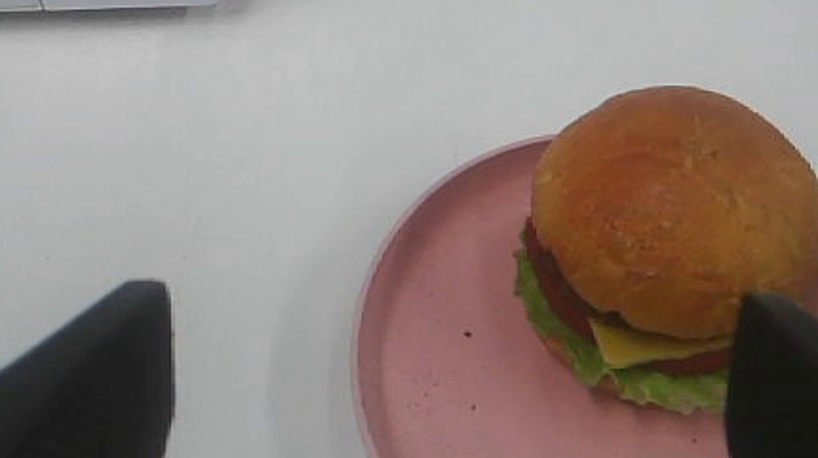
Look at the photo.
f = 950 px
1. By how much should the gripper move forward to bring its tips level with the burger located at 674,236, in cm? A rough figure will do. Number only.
18
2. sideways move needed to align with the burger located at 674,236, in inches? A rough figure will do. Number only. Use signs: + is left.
-3
